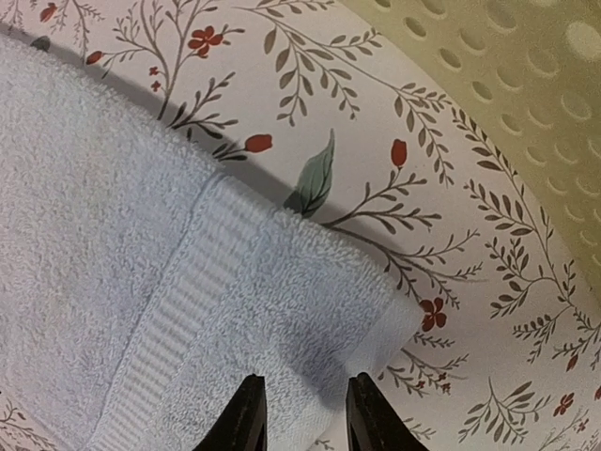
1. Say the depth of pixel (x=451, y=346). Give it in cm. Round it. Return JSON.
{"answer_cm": 12}
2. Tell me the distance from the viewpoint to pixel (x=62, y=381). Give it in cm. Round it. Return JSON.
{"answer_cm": 11}
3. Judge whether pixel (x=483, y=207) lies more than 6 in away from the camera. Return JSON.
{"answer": false}
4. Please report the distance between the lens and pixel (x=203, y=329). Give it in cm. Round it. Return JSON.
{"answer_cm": 11}
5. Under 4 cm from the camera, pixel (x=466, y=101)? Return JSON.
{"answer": false}
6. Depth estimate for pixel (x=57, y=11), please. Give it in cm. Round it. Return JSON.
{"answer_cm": 10}
